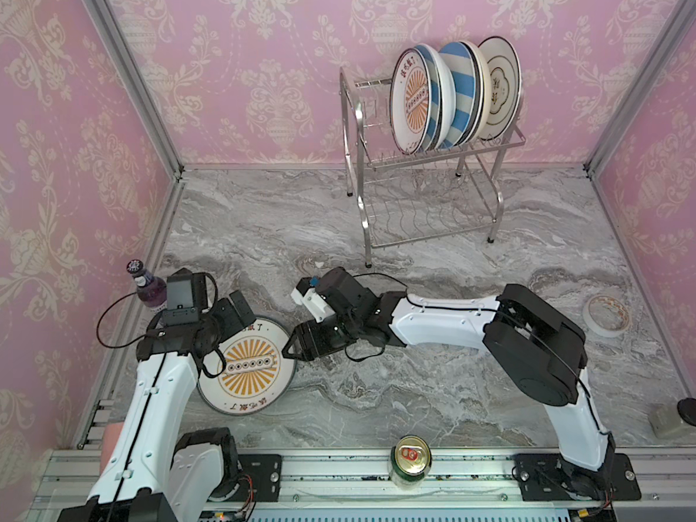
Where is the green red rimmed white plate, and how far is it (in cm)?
(488, 90), 77.3 cm
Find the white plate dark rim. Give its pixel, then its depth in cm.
(505, 72), 83.8 cm
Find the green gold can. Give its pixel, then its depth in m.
(411, 460), 0.677 m
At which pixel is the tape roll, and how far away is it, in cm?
(605, 315), 95.2 cm
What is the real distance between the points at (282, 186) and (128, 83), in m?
0.440
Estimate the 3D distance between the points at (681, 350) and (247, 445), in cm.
91.5
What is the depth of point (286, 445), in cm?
79.6
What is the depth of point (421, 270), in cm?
102.5
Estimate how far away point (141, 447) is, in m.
0.453
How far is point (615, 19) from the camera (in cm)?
93.8
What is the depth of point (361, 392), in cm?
85.3
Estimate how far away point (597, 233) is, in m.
1.097
